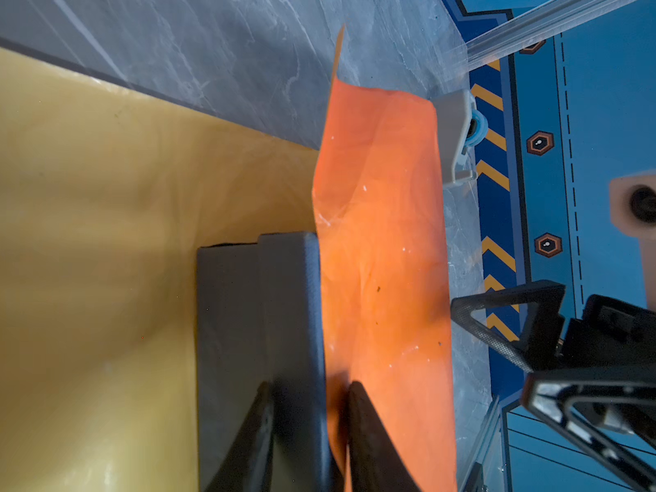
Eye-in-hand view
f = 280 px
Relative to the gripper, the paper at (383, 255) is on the right.
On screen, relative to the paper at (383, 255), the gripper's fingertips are lower.
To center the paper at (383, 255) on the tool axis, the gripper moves 31 millimeters right and 31 millimeters up.
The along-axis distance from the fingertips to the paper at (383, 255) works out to 39 millimeters.
